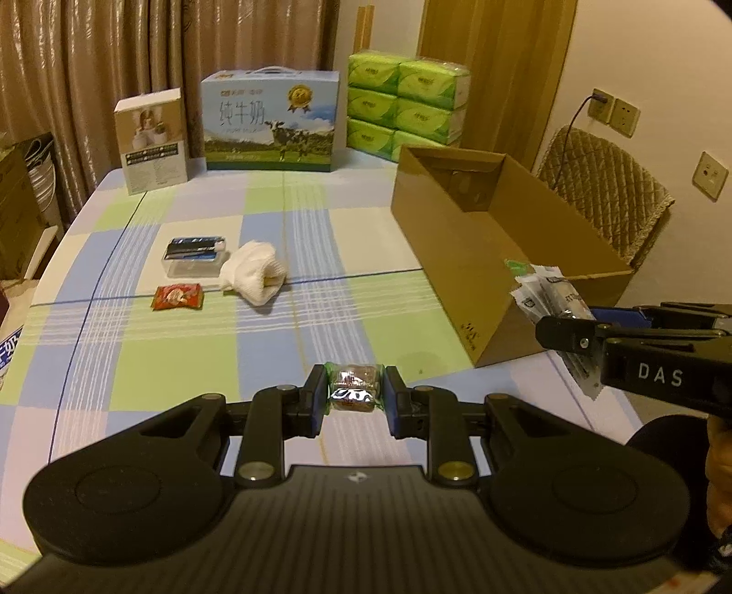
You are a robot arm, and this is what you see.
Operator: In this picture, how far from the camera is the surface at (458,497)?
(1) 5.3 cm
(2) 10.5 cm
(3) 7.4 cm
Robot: (1) 5.3 cm
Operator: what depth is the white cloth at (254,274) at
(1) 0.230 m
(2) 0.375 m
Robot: (2) 0.375 m
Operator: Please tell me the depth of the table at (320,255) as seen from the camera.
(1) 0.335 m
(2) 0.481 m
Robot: (2) 0.481 m
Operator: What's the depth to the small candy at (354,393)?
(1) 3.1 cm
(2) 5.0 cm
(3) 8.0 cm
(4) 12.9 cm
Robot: (4) 12.9 cm
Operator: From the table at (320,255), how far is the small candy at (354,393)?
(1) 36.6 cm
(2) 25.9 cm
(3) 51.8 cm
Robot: (1) 36.6 cm
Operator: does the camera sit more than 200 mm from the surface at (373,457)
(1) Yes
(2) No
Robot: (1) Yes
